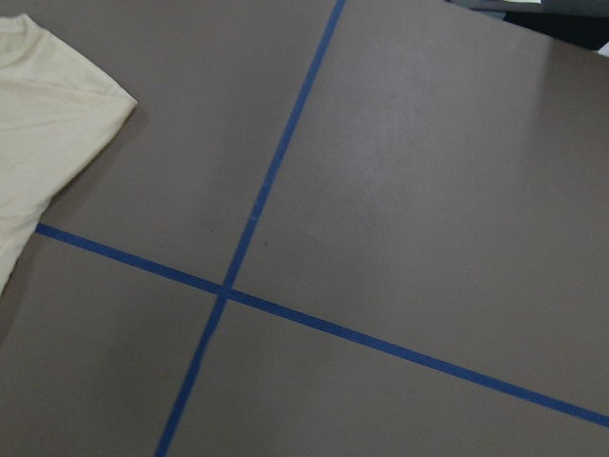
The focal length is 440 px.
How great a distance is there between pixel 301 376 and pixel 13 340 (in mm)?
263

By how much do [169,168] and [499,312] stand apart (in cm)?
35.8

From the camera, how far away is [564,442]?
0.411 meters

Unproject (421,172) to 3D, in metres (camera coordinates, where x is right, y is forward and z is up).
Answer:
(0.121, 0.462, 0.057)

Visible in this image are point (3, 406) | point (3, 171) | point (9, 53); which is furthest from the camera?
point (9, 53)

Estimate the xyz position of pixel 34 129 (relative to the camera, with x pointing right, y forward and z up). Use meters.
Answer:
(-0.274, 0.443, 0.098)

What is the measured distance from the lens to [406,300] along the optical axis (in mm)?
431

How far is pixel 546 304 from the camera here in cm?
43.9

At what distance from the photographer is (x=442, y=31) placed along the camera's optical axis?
50.4 cm

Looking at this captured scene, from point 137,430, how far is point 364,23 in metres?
0.477

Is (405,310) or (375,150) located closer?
(405,310)

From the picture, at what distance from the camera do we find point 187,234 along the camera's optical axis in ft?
1.412

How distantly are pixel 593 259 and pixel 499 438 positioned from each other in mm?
206

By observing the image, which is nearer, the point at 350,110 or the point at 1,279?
the point at 1,279

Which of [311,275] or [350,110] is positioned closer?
[311,275]

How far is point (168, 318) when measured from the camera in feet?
1.347

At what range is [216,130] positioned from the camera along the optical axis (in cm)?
45.7

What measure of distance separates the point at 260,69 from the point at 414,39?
0.179m

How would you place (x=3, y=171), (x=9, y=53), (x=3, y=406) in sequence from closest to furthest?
(x=3, y=406)
(x=3, y=171)
(x=9, y=53)

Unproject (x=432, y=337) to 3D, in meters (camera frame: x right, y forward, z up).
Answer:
(0.122, 0.424, -0.106)

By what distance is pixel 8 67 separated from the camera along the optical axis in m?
0.457

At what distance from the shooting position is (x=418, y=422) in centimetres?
40.5

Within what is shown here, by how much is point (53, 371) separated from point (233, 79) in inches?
13.12
